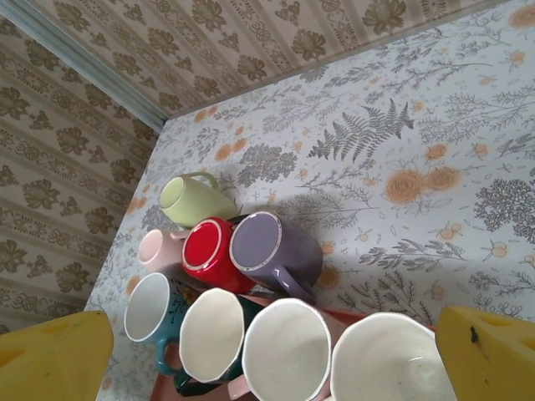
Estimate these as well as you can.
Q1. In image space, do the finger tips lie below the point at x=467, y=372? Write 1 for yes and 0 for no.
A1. 0.

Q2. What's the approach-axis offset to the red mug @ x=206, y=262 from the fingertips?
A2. 25.9 cm from the fingertips.

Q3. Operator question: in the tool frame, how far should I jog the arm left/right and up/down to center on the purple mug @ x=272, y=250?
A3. You'd move 0.3 cm right and 12.4 cm down.

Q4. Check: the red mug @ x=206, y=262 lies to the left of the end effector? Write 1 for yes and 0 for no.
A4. 1

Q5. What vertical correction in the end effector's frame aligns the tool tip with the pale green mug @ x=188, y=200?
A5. Shift 12.8 cm down.

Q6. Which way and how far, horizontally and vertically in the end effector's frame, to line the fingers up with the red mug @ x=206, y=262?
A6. You'd move 7.6 cm left and 16.6 cm down.

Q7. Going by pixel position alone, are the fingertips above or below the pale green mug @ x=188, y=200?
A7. The fingertips appear below the pale green mug @ x=188, y=200 in the photo.

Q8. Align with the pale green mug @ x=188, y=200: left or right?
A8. The answer is left.

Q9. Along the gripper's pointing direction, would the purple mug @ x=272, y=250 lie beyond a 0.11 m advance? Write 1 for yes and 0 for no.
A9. 1

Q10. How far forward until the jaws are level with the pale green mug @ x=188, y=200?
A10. 35.8 cm or so.

